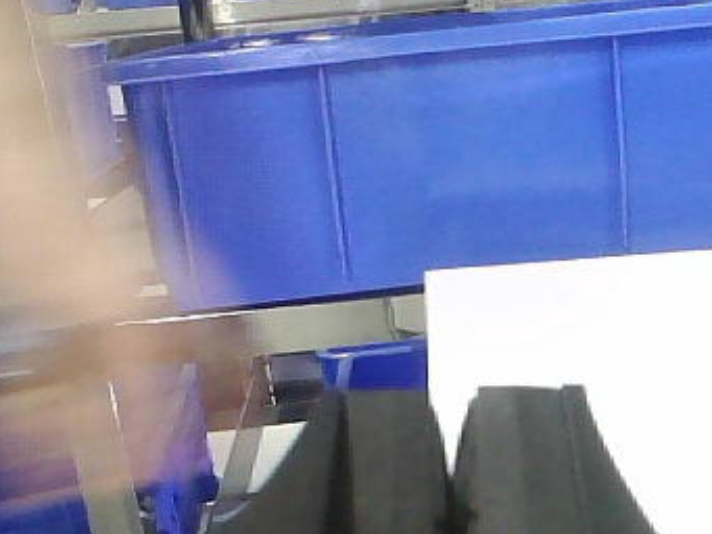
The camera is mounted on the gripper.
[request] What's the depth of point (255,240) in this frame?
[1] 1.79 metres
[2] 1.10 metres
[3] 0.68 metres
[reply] 3
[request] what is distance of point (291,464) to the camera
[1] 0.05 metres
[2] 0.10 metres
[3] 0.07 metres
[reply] 2
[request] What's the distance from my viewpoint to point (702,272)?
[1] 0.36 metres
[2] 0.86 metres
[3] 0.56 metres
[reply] 3
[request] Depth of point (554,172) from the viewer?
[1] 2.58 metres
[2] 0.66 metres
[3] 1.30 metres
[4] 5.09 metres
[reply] 2
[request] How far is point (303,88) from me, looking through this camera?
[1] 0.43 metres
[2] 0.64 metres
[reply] 2
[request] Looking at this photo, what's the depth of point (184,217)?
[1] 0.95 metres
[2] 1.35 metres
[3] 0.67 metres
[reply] 3
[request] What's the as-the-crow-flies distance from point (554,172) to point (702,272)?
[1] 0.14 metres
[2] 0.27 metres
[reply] 1
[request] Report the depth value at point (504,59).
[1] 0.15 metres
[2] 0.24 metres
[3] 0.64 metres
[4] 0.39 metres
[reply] 3
